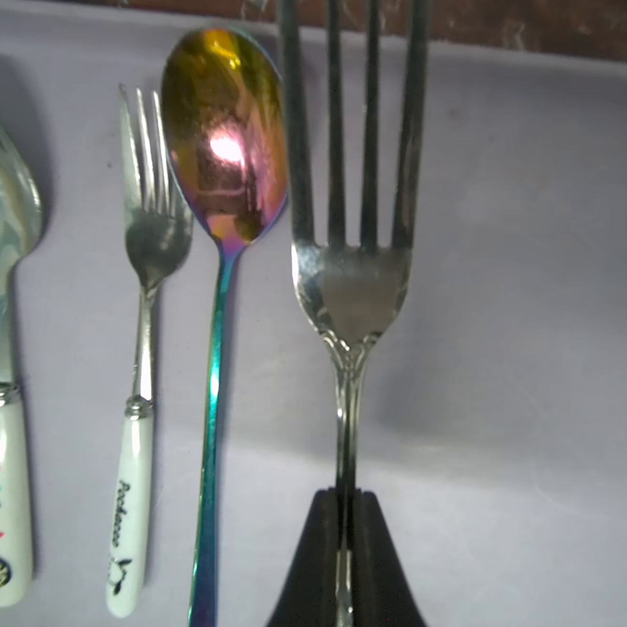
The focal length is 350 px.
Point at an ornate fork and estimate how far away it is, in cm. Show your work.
Location: (160, 216)
Endpoints: (145, 561), (157, 95)
Apparent size = sqrt((157 - 145)**2 + (561 - 95)**2) = 466 px
Real size ~ 15.7 cm
Distance from the camera = focal length * real size / apparent size = 350 * 15.7 / 466 = 11.8 cm
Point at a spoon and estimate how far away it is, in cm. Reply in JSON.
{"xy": [222, 116], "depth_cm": 9.5}
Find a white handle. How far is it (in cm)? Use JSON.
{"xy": [6, 464], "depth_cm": 13.0}
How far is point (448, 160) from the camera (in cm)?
10.9
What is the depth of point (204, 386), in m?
0.129
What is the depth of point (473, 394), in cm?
12.1
